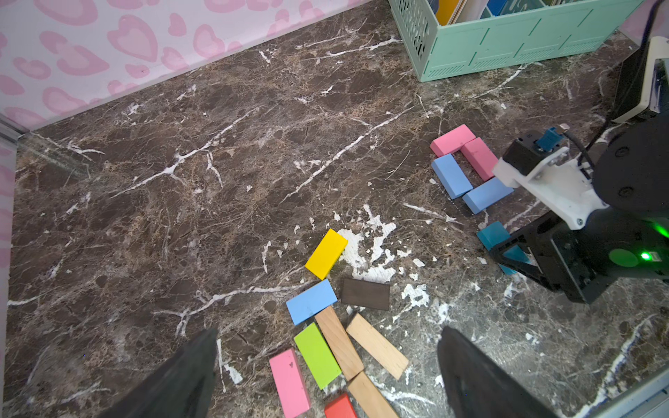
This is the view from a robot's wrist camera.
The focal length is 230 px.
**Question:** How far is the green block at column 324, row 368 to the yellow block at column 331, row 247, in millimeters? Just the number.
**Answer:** 132

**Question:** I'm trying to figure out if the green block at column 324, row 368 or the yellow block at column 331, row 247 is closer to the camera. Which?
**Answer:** green block

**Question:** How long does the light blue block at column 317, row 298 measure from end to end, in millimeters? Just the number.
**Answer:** 59

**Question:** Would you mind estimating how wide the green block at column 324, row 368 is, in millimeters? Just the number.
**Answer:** 31

